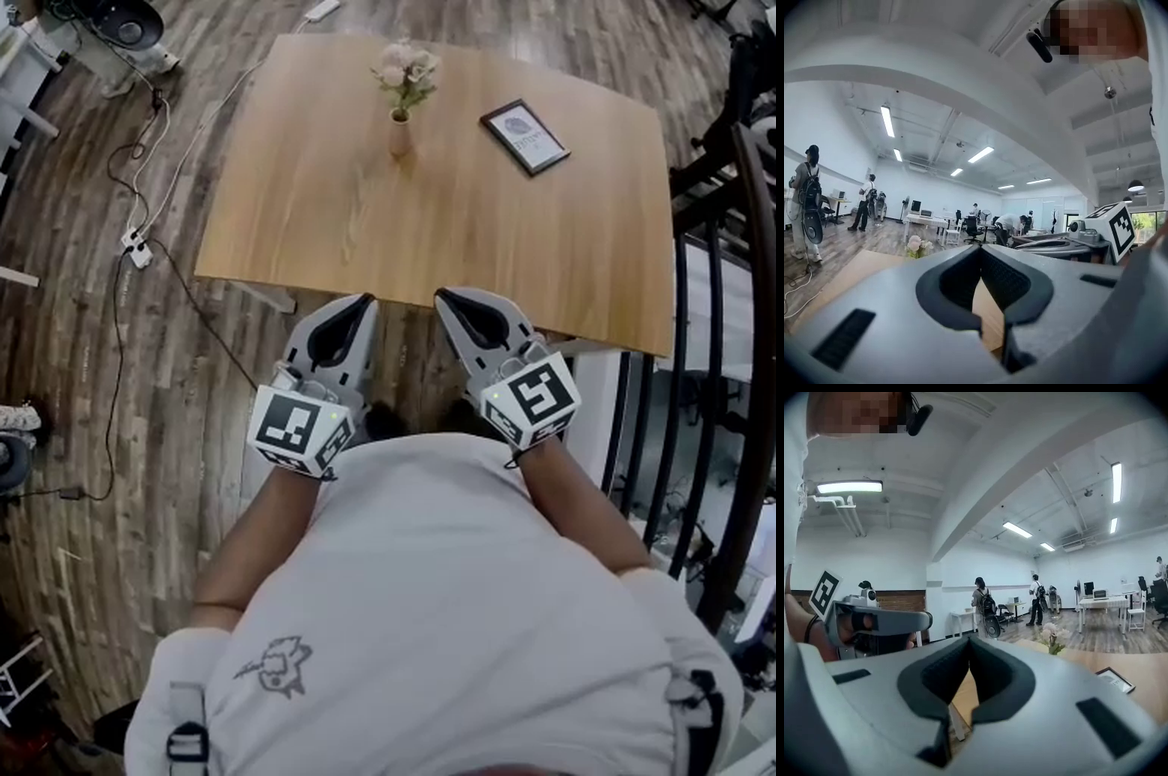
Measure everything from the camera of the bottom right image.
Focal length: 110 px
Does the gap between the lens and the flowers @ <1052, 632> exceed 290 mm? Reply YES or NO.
YES
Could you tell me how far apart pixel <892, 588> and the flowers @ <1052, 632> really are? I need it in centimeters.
294.4 cm
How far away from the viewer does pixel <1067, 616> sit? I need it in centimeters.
359.5 cm
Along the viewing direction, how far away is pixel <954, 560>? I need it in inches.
129.4 in
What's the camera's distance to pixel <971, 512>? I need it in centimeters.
115.1 cm
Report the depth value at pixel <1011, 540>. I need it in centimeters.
430.4 cm
